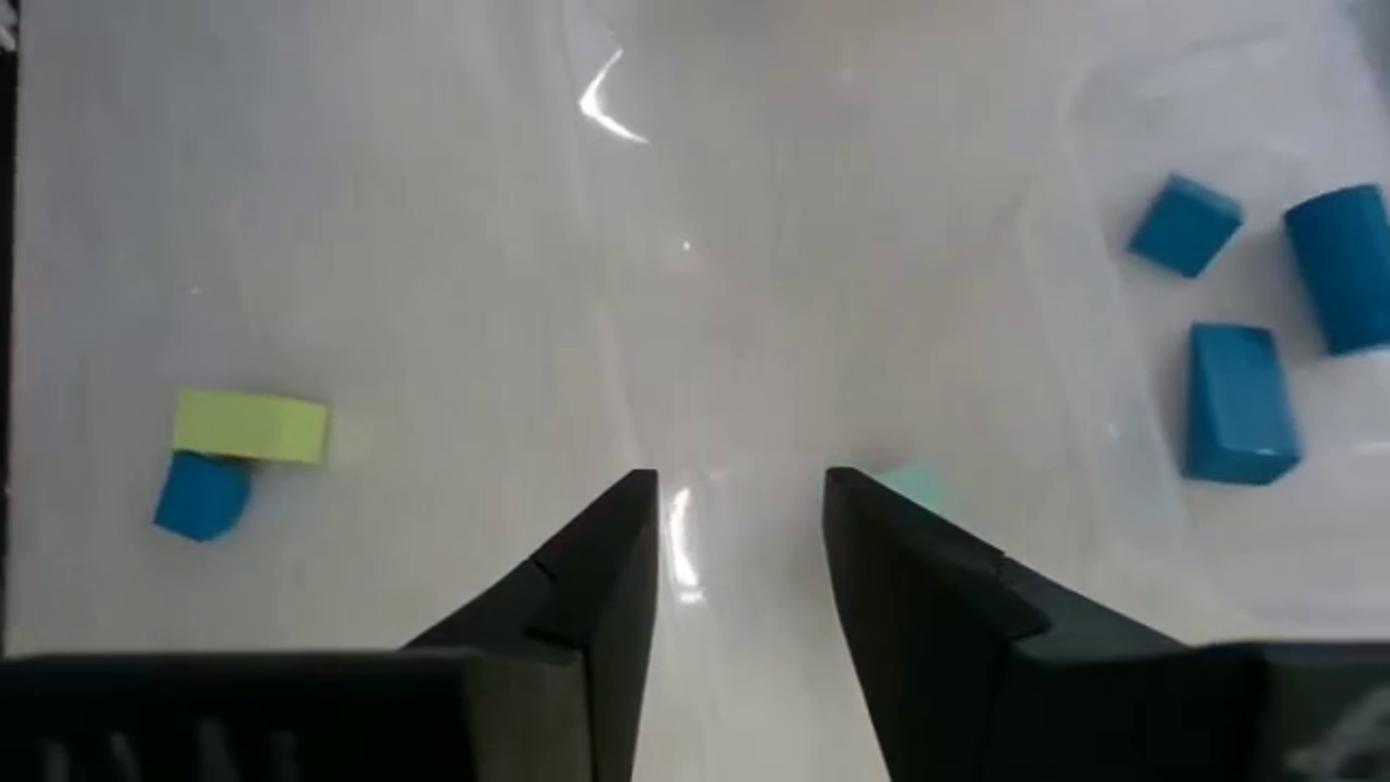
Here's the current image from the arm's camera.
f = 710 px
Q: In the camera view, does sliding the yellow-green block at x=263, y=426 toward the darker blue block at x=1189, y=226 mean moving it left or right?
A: right
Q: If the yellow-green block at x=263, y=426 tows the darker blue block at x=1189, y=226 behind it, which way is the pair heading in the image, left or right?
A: left
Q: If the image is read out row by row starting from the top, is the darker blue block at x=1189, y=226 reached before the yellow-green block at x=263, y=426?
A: yes
